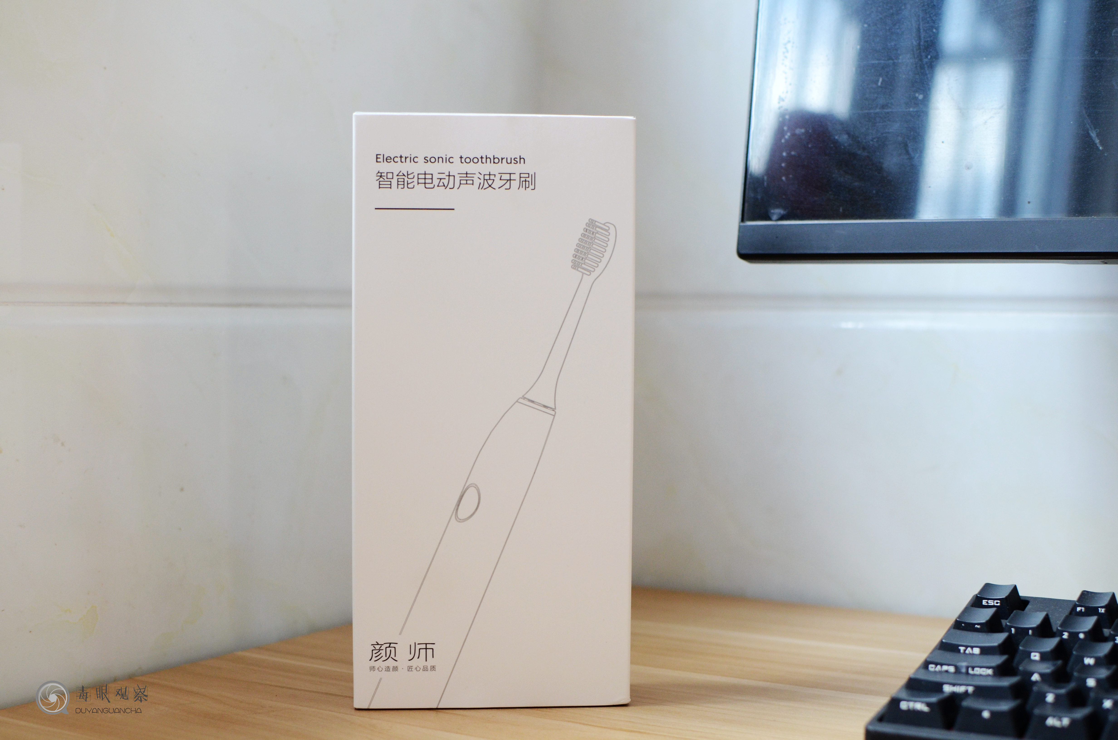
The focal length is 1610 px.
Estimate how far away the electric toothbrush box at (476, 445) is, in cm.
67.4
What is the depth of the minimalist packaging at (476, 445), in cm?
67.4
